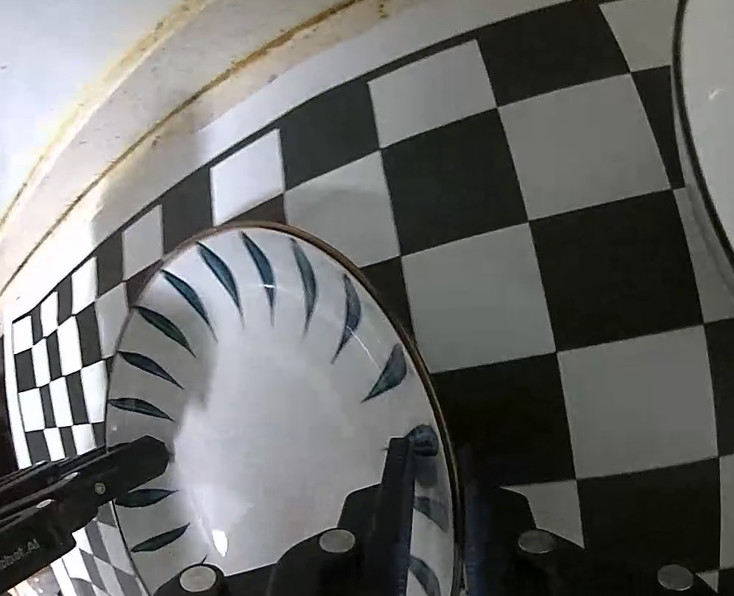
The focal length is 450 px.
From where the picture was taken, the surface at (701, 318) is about 99 mm away.
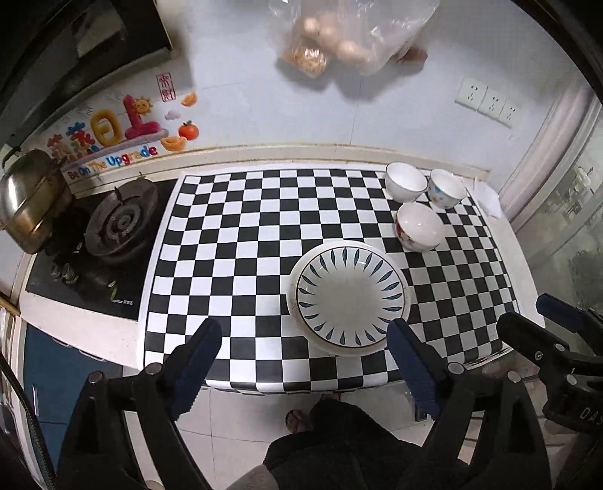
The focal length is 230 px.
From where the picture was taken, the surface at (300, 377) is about 355 mm away.
